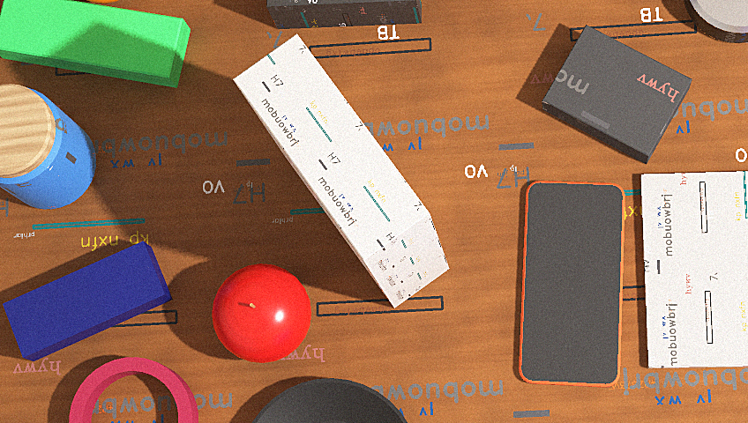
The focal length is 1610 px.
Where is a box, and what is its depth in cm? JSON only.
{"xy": [616, 93], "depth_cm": 125.8}
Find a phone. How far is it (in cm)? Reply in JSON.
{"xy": [572, 284], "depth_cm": 125.2}
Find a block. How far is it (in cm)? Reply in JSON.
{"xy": [94, 40], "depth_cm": 130.9}
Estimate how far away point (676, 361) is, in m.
1.231
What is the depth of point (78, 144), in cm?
126.7
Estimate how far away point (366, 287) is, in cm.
127.7
